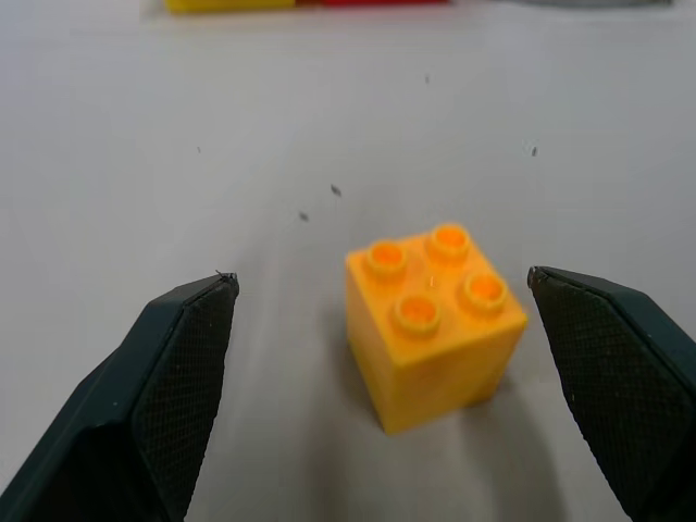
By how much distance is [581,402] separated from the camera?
0.264 ft

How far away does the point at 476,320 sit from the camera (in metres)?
0.09

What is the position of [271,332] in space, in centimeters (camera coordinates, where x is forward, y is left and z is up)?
(12.7, 2.3, -2.1)

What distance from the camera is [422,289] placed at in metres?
0.10

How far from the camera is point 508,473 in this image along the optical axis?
0.334 feet

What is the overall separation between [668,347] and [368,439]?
2.73 inches

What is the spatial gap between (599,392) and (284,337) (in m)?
0.08

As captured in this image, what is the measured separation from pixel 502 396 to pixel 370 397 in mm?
36

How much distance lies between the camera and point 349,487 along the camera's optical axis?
9.9cm

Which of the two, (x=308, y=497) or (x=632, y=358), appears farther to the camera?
(x=308, y=497)

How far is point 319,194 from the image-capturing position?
0.566ft

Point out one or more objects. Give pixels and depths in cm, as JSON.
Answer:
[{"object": "cube", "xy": [434, 321], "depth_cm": 8.8}]

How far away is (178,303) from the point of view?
2.90 inches

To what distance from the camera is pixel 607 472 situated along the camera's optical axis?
73 millimetres

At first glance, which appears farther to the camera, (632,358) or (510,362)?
(510,362)

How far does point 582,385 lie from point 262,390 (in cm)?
7.6

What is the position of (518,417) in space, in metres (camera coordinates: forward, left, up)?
(0.112, -0.045, -0.041)

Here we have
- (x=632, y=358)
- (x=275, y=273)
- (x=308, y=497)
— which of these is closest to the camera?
(x=632, y=358)
